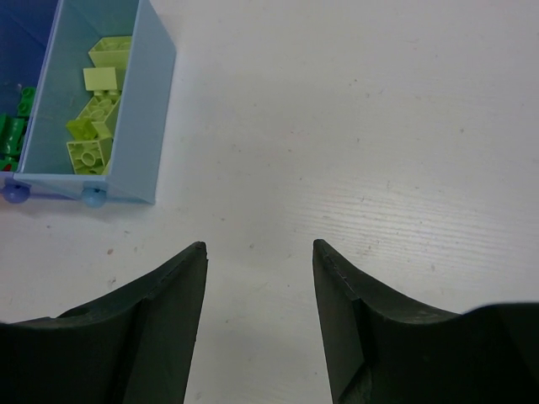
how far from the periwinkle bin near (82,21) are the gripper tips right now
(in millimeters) 289 mm away.
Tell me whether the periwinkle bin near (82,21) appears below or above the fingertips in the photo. The periwinkle bin near (82,21) appears above the fingertips in the photo.
